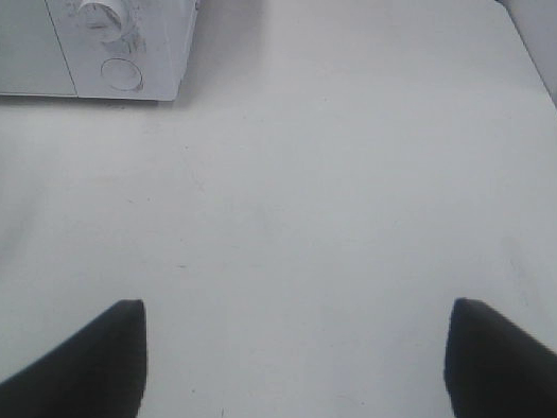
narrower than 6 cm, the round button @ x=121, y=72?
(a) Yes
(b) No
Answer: (a) Yes
